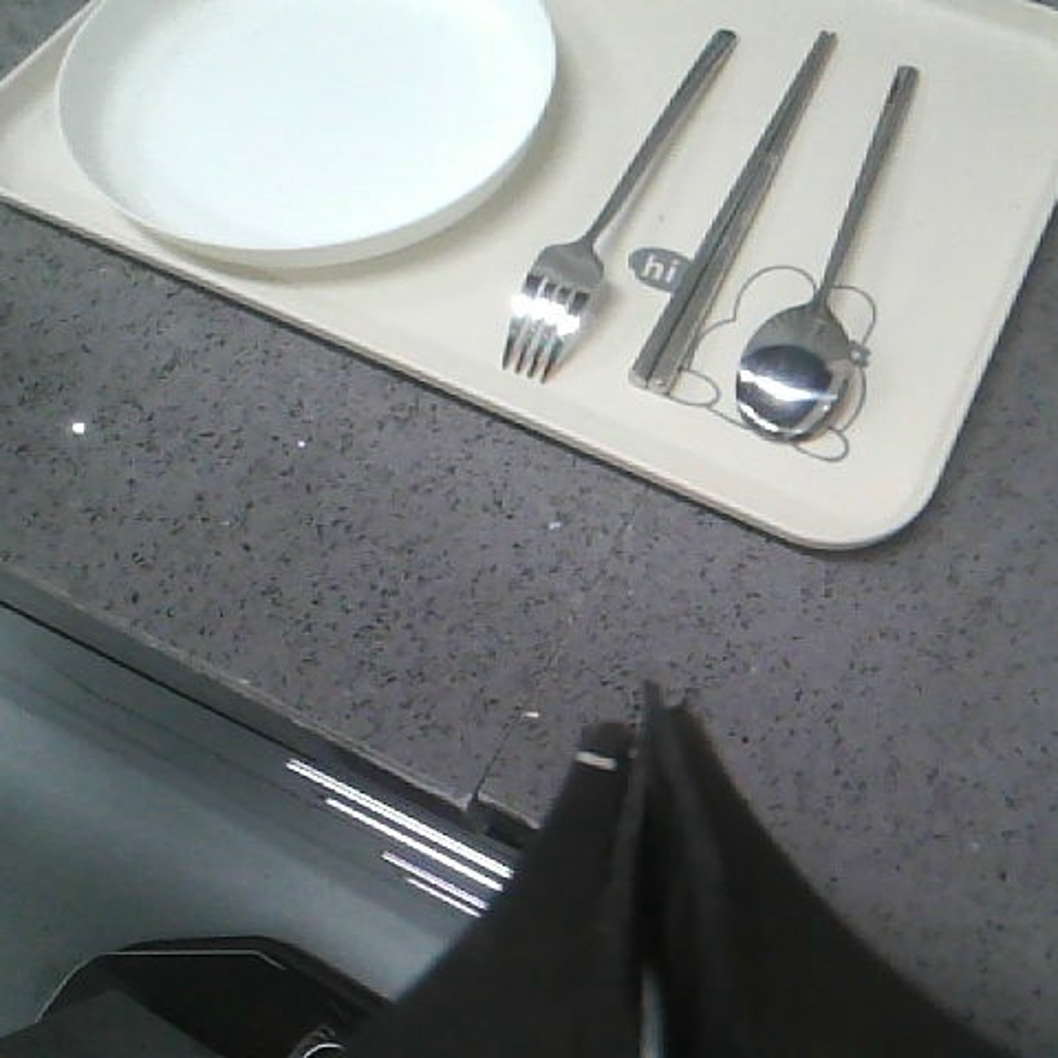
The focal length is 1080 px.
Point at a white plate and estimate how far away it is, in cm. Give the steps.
Location: (261, 131)
Opposite edges: (62, 133), (530, 133)
Size in pixels = 530 - 62 = 468 px
True size: about 17.0 cm
Distance = focal length * true size / size in pixels = 1080 * 17.0 / 468 = 39.2 cm
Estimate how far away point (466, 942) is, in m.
0.07
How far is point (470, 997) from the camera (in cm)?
6.7
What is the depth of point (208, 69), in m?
0.43
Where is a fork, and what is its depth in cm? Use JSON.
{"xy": [563, 276], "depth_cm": 36.8}
